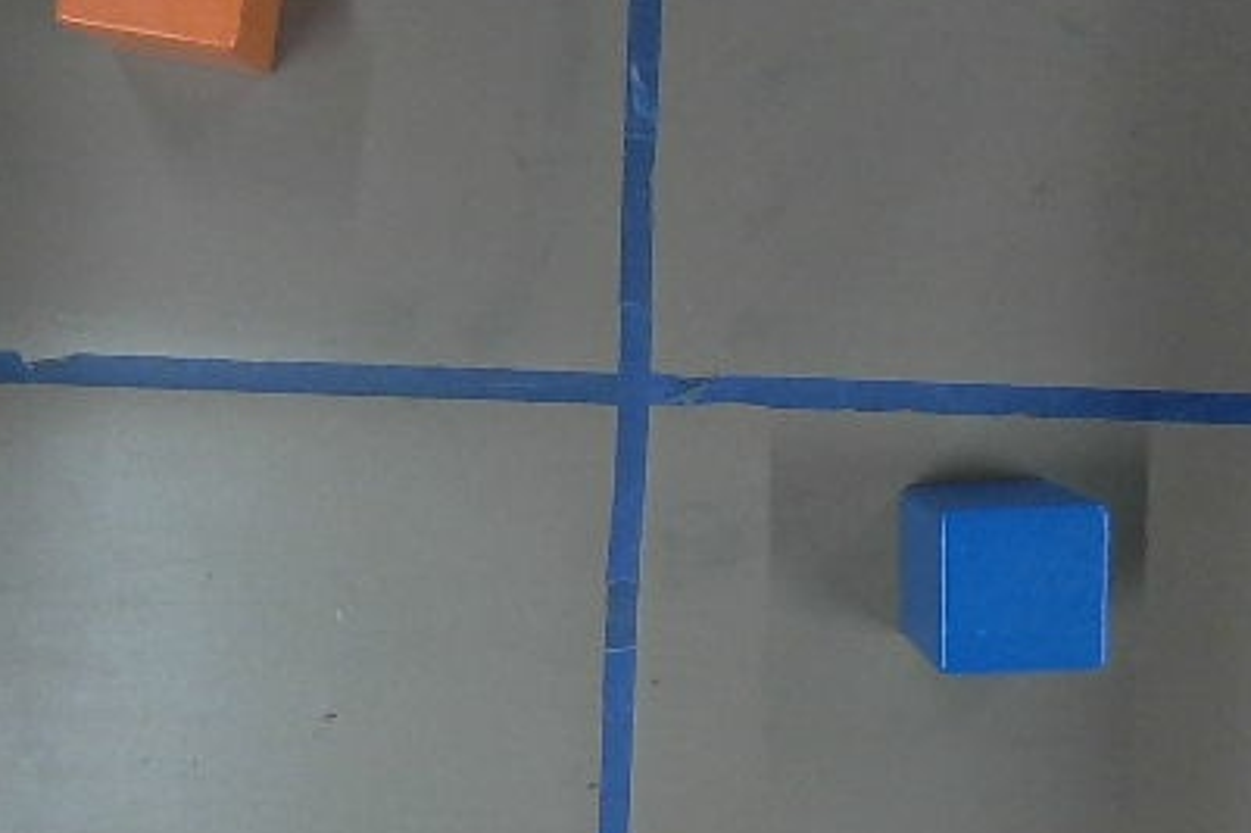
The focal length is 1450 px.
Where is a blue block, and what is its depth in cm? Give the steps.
Pixel: (1002, 572)
Edge pixels: (896, 577), (1112, 577)
Span in the image = 1112 − 896 = 216 px
Physical span ≈ 6.6 cm
Distance = focal length × physical span / span in the image = 1450 × 6.6 / 216 = 44.3 cm
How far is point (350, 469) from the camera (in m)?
0.454
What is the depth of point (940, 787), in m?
0.475
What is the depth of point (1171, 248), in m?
0.448
